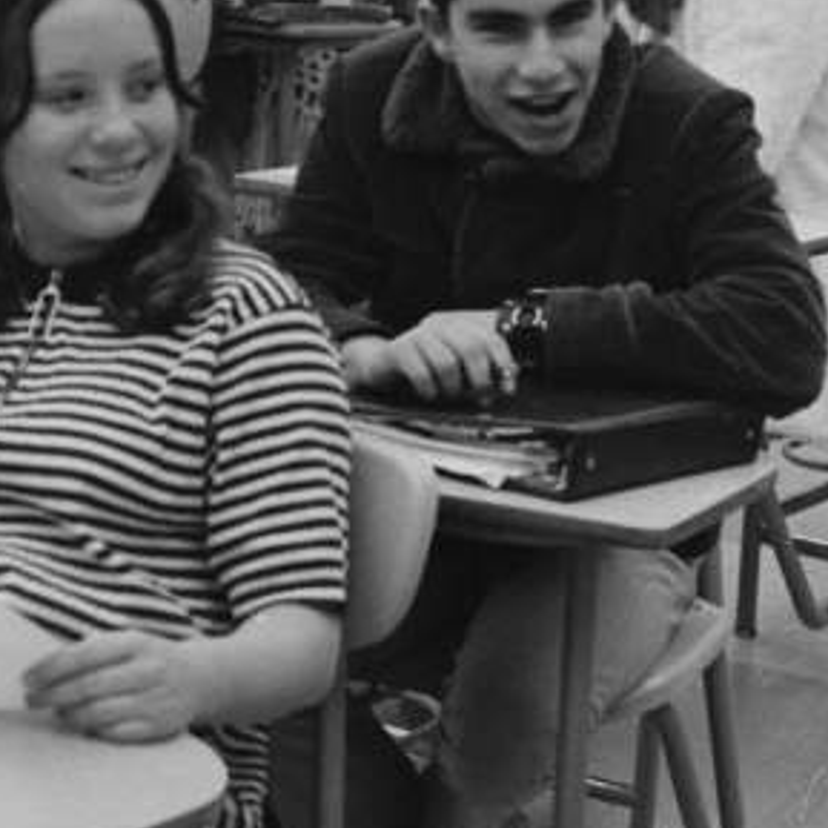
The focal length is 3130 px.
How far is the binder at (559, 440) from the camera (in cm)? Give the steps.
Edges: (357, 417), (764, 432)
Physical span ≈ 32.2 cm
Span in pixels = √((764 − 357)² + (432 − 417)²) = 407 px
Depth = focal length × physical span ÷ span in pixels = 3130 × 32.2 ÷ 407 = 247.6 cm
